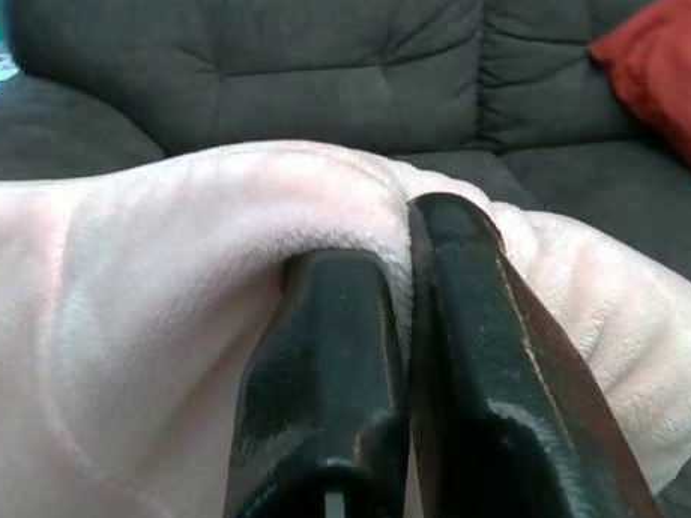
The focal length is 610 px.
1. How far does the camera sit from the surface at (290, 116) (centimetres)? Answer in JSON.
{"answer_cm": 85.4}
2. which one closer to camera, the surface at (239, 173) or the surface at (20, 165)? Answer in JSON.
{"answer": "surface at (239, 173)"}
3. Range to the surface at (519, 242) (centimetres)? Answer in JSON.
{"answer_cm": 10.1}
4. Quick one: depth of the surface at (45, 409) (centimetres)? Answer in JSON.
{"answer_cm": 9.5}
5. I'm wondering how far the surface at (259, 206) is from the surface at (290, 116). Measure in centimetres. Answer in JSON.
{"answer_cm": 80.3}
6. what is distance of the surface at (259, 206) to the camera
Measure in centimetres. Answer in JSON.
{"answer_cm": 7.9}
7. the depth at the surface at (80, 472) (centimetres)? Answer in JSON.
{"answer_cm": 9.7}
